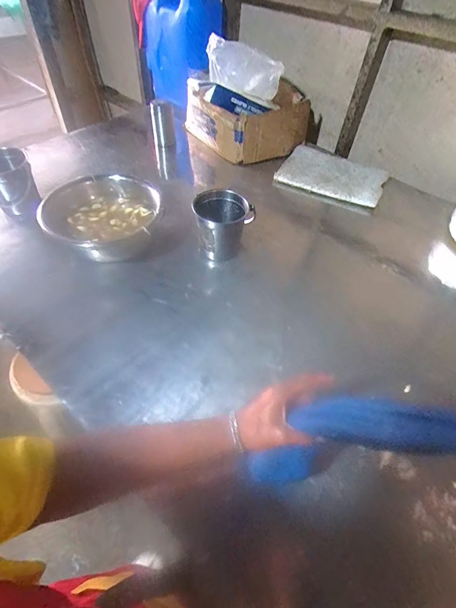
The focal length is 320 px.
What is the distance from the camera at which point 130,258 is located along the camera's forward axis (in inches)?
32.18

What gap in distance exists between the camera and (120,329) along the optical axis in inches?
28.07

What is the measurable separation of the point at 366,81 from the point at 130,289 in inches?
39.84

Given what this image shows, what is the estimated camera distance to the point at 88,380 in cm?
62.7

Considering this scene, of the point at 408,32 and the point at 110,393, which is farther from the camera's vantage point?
the point at 408,32

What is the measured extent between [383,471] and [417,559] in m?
0.117

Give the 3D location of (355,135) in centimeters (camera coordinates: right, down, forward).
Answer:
(47.7, -62.8, 120.9)

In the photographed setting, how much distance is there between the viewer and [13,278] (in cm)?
79.1

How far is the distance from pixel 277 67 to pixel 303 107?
6.12 inches

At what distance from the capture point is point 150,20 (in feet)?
3.752

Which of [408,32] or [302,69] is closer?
[408,32]

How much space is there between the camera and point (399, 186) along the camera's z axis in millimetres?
1060

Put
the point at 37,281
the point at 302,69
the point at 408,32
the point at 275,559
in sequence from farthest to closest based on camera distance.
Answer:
the point at 302,69 → the point at 408,32 → the point at 37,281 → the point at 275,559

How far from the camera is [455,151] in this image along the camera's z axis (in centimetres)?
103.3

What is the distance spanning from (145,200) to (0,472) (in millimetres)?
760

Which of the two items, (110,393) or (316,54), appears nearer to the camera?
(110,393)

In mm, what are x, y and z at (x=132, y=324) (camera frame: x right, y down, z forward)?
(-212, 45, 719)

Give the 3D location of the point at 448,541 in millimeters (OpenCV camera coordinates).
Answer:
(331, 357, 487)

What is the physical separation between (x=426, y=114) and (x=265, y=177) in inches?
21.09

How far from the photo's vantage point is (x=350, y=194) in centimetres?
103.5

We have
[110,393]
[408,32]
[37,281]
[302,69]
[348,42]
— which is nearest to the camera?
[110,393]

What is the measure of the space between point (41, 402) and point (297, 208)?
98.5cm

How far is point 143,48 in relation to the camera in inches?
50.81
